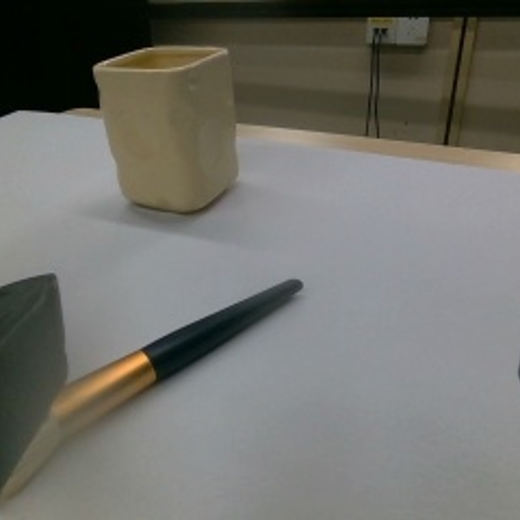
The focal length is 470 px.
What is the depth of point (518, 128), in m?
1.34
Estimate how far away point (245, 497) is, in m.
0.17
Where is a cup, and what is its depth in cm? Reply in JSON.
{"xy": [163, 83], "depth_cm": 30.8}
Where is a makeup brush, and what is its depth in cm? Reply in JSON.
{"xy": [92, 395], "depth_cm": 20.4}
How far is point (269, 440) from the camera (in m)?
0.19
